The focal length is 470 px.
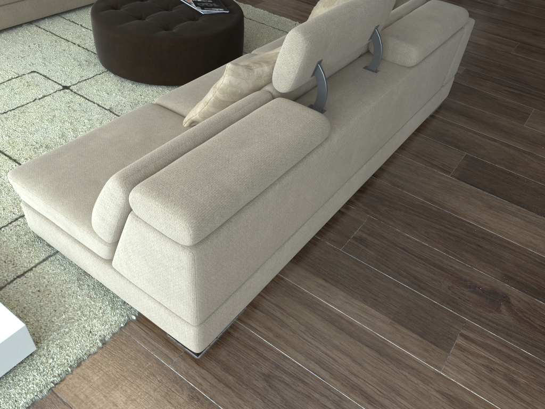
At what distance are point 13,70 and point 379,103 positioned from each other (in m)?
2.49

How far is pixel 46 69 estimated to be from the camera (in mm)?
3188

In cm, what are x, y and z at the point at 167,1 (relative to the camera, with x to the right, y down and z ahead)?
(-75, -144, 336)

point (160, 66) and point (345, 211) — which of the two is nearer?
point (345, 211)

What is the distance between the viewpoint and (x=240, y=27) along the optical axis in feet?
10.7

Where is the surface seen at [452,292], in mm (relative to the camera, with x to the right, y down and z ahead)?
(778, 382, 2045)

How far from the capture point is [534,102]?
3.43m

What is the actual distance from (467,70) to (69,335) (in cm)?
343

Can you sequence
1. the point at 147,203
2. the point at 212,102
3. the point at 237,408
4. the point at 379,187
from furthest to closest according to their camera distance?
the point at 379,187 → the point at 212,102 → the point at 237,408 → the point at 147,203

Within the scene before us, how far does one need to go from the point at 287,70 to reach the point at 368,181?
102cm

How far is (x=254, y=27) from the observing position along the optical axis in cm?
402

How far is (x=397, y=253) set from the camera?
2.19 m

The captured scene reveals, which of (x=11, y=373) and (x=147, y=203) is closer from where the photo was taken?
(x=147, y=203)

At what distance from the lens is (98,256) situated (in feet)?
5.81

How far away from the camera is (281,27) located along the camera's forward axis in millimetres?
4036

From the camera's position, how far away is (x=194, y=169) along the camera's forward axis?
1.42 metres

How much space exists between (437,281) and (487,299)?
215 millimetres

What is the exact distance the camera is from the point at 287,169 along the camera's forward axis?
5.20 ft

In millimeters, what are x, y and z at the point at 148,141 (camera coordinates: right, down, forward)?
(-533, -269, 2033)

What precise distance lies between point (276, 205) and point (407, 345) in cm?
77

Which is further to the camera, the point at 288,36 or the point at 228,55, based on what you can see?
the point at 228,55

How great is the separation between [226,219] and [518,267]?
153cm

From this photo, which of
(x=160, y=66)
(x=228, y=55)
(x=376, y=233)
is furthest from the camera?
(x=228, y=55)
